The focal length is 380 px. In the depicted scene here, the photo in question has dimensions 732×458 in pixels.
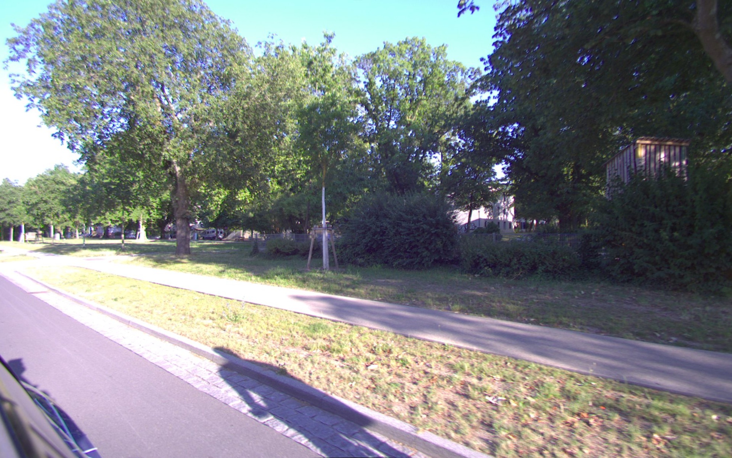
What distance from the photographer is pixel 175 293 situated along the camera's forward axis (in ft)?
30.8

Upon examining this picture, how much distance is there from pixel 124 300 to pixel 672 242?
11634 millimetres

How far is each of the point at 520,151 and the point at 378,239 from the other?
21.5 metres

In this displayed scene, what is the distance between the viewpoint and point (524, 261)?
925cm

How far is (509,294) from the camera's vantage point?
7.42 meters

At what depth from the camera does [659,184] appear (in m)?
7.37

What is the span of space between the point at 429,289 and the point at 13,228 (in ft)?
236

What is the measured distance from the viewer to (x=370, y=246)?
11998mm

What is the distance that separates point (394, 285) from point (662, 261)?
5.36m

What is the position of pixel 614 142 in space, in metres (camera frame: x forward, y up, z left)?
(9.96, 2.17, -6.66)

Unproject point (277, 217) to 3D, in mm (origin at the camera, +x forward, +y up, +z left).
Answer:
(32367, 814, 7024)

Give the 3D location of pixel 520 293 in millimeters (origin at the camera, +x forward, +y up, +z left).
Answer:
(7353, -1239, -3094)

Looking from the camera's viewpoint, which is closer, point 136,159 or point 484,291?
point 484,291

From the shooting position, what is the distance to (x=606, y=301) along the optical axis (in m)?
6.41

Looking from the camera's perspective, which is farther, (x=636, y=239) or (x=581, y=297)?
(x=636, y=239)

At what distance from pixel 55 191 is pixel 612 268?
46465 mm

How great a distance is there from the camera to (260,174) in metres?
20.5

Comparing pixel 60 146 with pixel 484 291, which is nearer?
pixel 484 291

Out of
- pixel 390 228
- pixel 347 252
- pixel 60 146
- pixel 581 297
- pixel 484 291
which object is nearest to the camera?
pixel 581 297

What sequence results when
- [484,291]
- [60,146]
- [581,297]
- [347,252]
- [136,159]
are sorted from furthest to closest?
[136,159] → [60,146] → [347,252] → [484,291] → [581,297]

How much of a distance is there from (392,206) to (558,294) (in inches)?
250

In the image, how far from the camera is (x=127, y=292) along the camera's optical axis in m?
9.93

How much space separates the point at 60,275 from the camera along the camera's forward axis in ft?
48.3
